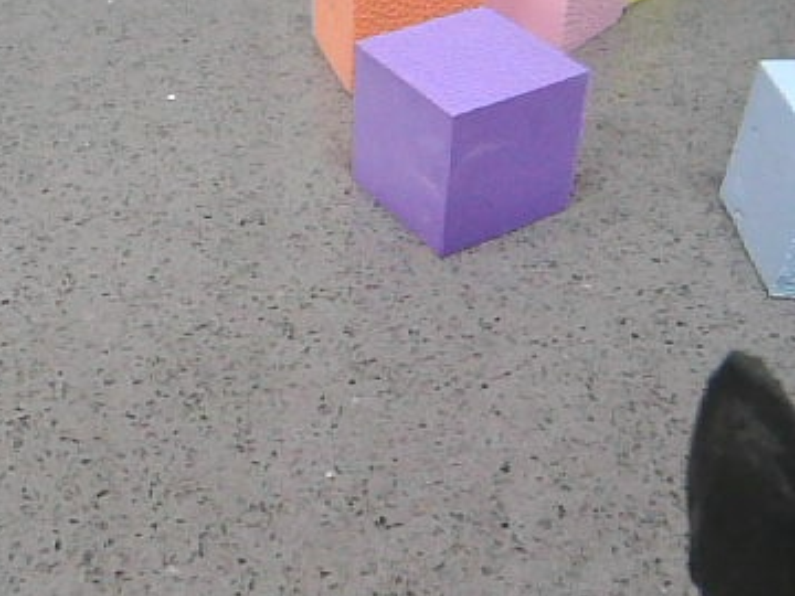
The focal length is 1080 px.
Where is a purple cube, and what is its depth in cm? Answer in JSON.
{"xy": [467, 129], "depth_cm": 35.6}
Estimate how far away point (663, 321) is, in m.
0.36
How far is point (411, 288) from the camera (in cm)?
37.3
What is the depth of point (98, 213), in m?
0.41
